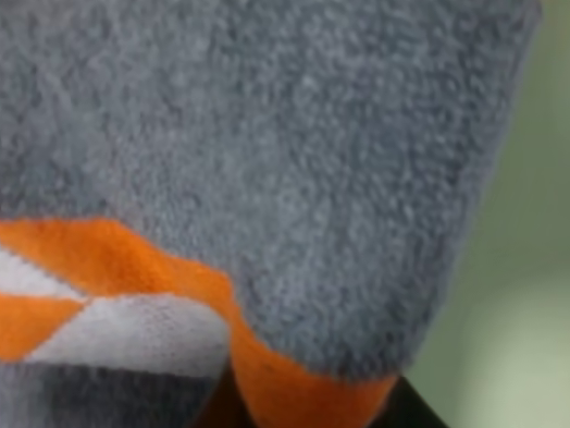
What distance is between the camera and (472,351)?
8.21 inches

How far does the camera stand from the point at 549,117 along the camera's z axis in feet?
0.61

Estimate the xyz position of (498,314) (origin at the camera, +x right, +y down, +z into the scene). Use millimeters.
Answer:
(66, 31, 206)

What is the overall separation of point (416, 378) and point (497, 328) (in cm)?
3.0

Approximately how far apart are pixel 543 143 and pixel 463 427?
0.10 metres

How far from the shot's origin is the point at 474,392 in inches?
8.45

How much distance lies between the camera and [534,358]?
0.708 ft

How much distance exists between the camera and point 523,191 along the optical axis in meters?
0.19

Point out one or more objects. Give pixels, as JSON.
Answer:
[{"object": "towel", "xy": [259, 144]}]

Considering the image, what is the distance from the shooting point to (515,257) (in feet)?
0.66

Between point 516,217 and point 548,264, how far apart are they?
0.02 metres

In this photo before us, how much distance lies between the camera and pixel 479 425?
0.723ft

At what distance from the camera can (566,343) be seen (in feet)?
0.71

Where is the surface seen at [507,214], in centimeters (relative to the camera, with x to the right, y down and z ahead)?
(6.4, 0.0, 19.3)
